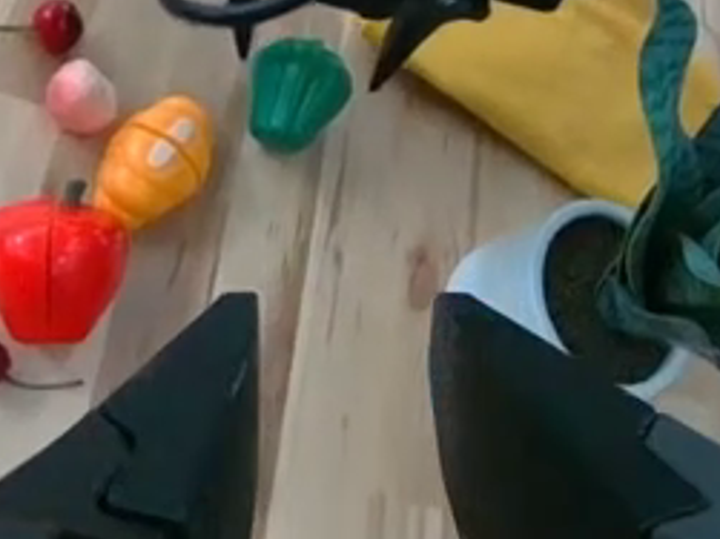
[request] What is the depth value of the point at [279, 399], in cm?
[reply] 43.0 centimeters
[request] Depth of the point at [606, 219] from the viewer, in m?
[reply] 0.453 meters
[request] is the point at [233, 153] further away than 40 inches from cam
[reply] no
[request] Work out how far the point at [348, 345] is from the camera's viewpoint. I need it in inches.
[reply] 17.9 inches
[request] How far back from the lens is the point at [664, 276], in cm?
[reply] 38.3 centimeters
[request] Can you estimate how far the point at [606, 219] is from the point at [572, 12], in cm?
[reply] 17.6 centimeters
